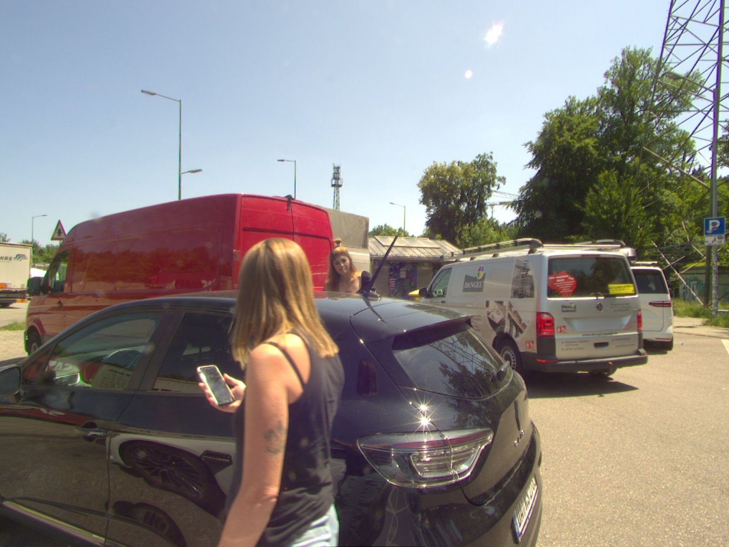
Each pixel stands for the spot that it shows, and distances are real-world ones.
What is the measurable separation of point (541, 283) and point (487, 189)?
197 feet

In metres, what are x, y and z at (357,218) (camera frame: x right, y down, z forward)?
(-0.14, -1.09, 9.30)

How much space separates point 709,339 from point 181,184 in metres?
26.6

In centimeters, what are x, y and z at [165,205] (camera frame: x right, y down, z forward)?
(-257, -84, 585)

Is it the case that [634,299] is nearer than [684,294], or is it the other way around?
[634,299]

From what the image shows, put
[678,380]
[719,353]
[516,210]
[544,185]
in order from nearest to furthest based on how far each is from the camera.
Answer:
[678,380], [719,353], [544,185], [516,210]

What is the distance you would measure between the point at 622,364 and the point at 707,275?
31.6m

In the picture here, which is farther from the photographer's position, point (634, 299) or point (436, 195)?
point (436, 195)

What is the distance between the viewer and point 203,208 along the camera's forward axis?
5319mm

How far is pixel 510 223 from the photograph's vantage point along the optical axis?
55.4 meters

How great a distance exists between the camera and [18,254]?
28917 mm

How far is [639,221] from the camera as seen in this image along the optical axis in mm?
30150

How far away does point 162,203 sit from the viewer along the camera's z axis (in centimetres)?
586

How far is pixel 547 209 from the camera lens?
4922 cm

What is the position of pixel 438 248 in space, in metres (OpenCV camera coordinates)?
(5.19, -1.69, 31.03)

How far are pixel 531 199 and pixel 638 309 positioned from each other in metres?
45.7

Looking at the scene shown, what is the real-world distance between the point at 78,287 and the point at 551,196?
4979 centimetres

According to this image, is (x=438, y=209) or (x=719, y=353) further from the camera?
(x=438, y=209)

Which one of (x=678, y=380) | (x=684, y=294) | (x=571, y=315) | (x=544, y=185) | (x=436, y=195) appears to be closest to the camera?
(x=571, y=315)

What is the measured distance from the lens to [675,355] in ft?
30.7

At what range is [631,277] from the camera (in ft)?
21.1

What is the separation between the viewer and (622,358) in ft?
20.1

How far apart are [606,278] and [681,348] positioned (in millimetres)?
5320
